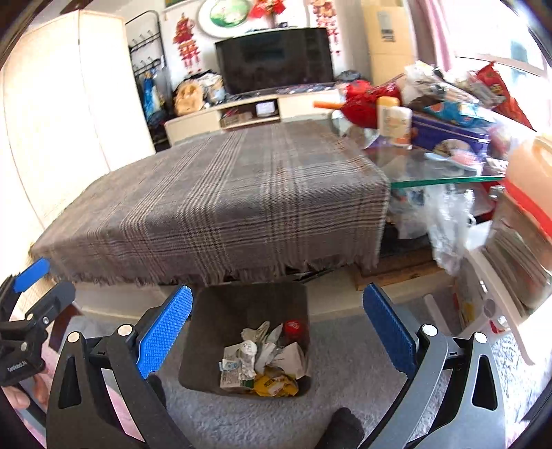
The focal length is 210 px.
Question: which of the spot at pixel (359,146) and the grey plaid cloth at (221,204) does the camera see from farther away
Answer: The more distant is the spot at pixel (359,146).

Question: What is the Euclidean distance between the spot at pixel (196,111) and the grey bin at (214,311) in cm? No need to be exact.
Answer: 175 cm

